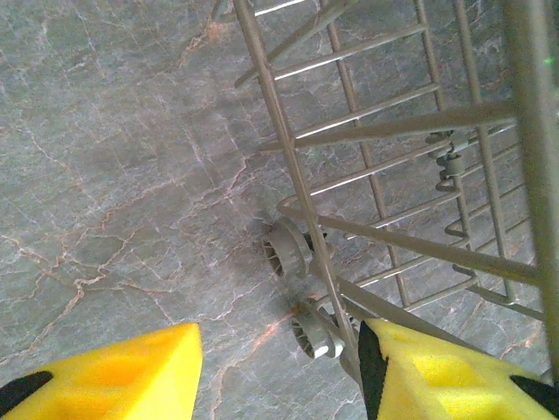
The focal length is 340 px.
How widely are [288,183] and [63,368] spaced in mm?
155

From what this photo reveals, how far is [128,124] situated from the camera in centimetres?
17.1

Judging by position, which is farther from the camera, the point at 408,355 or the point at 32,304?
the point at 32,304

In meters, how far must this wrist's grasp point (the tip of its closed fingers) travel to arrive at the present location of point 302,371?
0.148

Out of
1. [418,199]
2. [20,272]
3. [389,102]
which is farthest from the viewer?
[418,199]

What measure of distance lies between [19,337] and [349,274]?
185 millimetres

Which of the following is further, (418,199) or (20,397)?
(418,199)

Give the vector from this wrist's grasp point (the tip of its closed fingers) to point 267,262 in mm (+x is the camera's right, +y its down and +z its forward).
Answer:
(-6, -3, 113)

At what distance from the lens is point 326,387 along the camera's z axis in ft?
0.759

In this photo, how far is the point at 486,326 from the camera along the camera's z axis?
28.5cm

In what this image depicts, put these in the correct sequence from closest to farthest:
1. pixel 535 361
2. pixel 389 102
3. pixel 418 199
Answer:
pixel 389 102 < pixel 418 199 < pixel 535 361

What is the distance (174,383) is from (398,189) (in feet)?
0.665

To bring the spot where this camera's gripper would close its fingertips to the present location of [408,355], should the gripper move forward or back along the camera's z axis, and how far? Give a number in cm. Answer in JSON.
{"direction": "back", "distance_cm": 2.4}

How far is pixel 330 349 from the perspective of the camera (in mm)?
194

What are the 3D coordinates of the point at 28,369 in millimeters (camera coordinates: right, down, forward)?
(-120, 77, 166)

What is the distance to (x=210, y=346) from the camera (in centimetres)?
19.8

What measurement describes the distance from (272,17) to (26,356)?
21.7 cm

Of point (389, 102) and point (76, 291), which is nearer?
point (76, 291)

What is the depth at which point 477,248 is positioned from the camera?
27.0 cm

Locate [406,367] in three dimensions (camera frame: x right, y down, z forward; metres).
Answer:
(0.025, 0.030, 0.066)

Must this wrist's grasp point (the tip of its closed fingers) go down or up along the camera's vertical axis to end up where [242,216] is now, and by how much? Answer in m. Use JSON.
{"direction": "up", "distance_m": 0.031}

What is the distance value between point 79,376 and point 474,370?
76 mm

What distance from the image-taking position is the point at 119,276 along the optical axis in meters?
0.177

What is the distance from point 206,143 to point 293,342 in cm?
13.4

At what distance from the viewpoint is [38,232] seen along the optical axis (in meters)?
0.162

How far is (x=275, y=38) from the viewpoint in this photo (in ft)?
0.639

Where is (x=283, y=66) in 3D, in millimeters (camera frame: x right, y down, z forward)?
(5, -83, 198)
